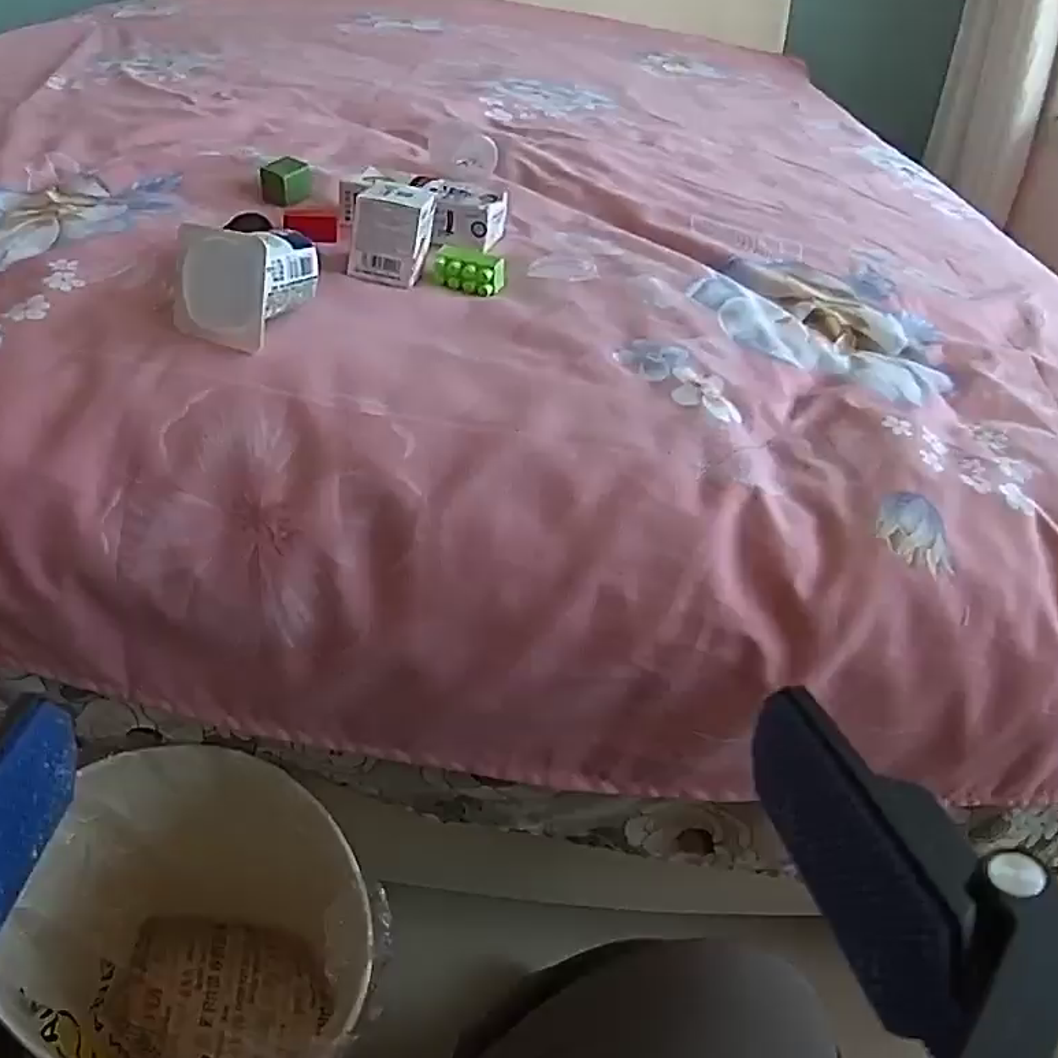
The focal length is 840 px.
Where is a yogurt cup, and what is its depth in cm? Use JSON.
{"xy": [241, 284], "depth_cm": 43.5}
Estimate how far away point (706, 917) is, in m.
0.734
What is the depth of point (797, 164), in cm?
99.5
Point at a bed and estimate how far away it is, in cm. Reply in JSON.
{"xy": [560, 534], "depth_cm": 38.7}
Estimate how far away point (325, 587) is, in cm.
39.4
